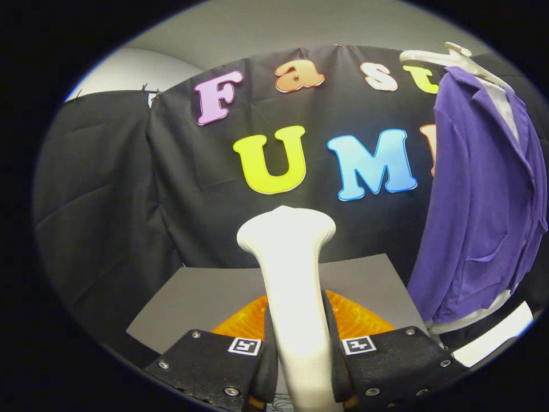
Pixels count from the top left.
Operator: The grey table at (205, 292) is how far from the camera?
(1) 57.2 cm (2) 162.1 cm (3) 96.3 cm (4) 34.0 cm
Robot: (4) 34.0 cm
Operator: how far past the spot at pixel (294, 260) is the spot at pixel (249, 185), depth-wise
(1) 200.8 cm (2) 68.5 cm (3) 117.2 cm (4) 40.0 cm
Robot: (2) 68.5 cm
Operator: Say the depth of the white garment steamer at (292, 269).
(1) 12.6 cm (2) 6.1 cm
Robot: (1) 12.6 cm
Operator: Farther one, the spot at pixel (366, 162) or the spot at pixel (231, 229)?
(1) the spot at pixel (366, 162) (2) the spot at pixel (231, 229)
Robot: (2) the spot at pixel (231, 229)
